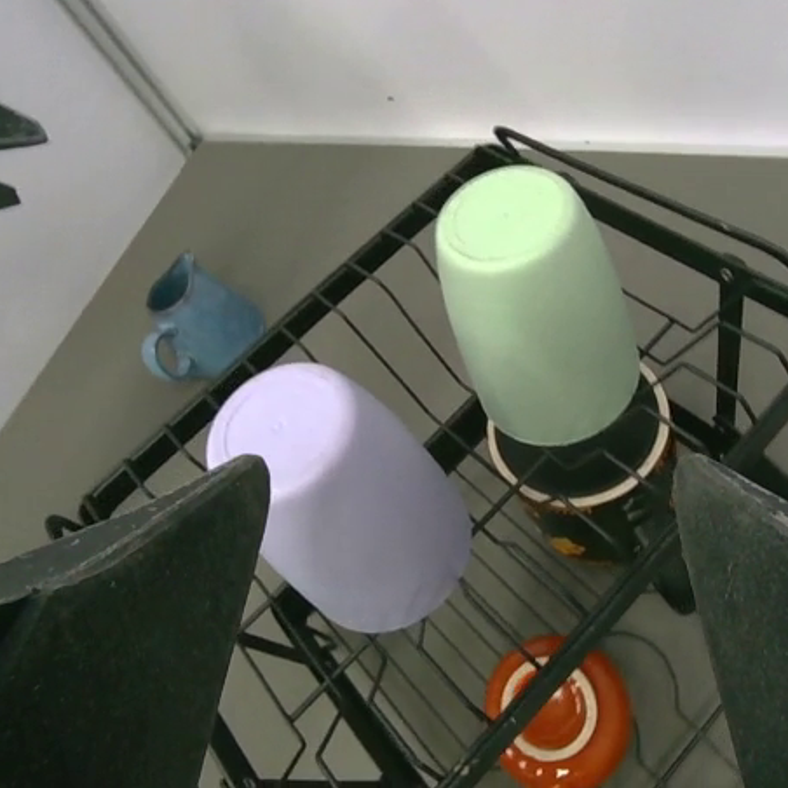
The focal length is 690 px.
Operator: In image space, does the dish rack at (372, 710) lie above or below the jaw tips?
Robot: Below
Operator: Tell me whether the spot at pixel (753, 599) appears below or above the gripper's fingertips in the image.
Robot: Below
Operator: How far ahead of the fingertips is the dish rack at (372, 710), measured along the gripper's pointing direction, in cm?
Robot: About 3.8cm
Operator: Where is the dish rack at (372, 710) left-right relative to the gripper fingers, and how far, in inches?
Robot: 2.8in to the left
